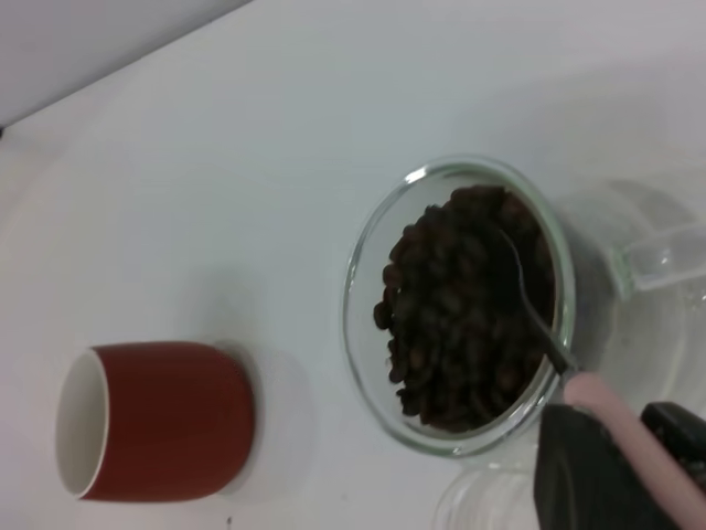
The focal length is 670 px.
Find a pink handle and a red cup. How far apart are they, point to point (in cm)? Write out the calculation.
Pink handle: at (675, 491), depth ≈ 11.1 cm
Red cup: at (156, 419), depth ≈ 35.0 cm
Difference in the image plane ≈ 15.9 cm
Depth difference = 35.0 - 11.1 = 23.9 cm
Distance = √(difference in the image plane² + depth difference²) = √(15.9² + 23.9²) = 28.7 cm
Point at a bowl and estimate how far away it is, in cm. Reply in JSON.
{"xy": [366, 276], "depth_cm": 23.9}
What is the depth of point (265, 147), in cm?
42.3
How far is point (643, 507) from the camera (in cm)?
8.9
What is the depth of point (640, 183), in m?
0.240
